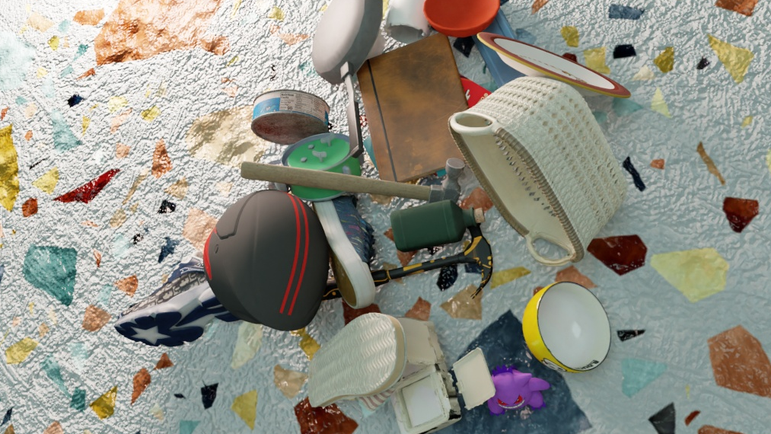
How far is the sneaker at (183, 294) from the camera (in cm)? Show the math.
Edge pixels: (115, 330), (206, 276)
True size parallel to the image plane ≈ 17.5 cm
Size in pixels = √((206 − 115)² + (330 − 276)²) = 106 px
Focal length ≈ 700 px
Distance = focal length × true size ÷ size in pixels = 700 × 17.5 ÷ 106 = 115.6 cm
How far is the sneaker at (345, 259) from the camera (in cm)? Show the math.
Edge pixels: (336, 198), (369, 306)
True size parallel to the image plane ≈ 17.0 cm
Size in pixels = √((369 − 336)² + (306 − 198)²) = 113 px
Distance = focal length × true size ÷ size in pixels = 700 × 17.0 ÷ 113 = 105.3 cm
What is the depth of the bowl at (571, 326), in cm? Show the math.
Edge pixels: (566, 281), (566, 372)
True size parallel to the image plane ≈ 12.0 cm
Size in pixels = 372 − 281 = 91 px
Distance = focal length × true size ÷ size in pixels = 700 × 12.0 ÷ 91 = 92.3 cm
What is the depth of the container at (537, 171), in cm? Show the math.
Edge pixels: (490, 93), (584, 255)
True size parallel to the image plane ≈ 25.1 cm
Size in pixels = √((584 − 490)² + (255 − 93)²) = 187 px
Distance = focal length × true size ÷ size in pixels = 700 × 25.1 ÷ 187 = 94.0 cm
